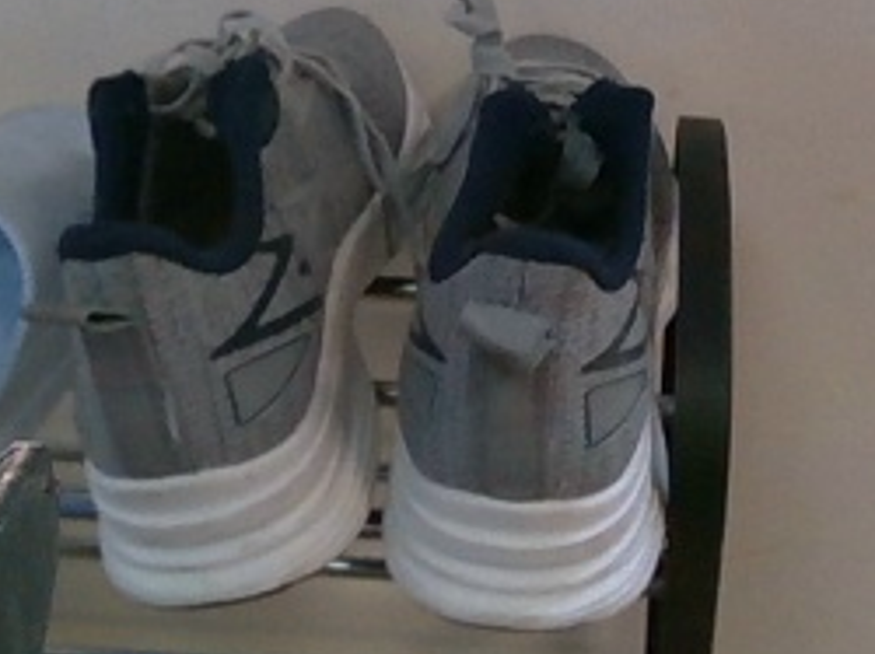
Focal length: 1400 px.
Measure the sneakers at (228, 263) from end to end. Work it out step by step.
Actual size: about 19.2 cm
Endpoints: (186, 604), (259, 18)
Size in the image = sqrt((259 - 186)^2 + (604 - 18)^2) = 591 px
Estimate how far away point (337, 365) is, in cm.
43.2
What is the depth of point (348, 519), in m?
0.437
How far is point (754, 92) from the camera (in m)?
0.568
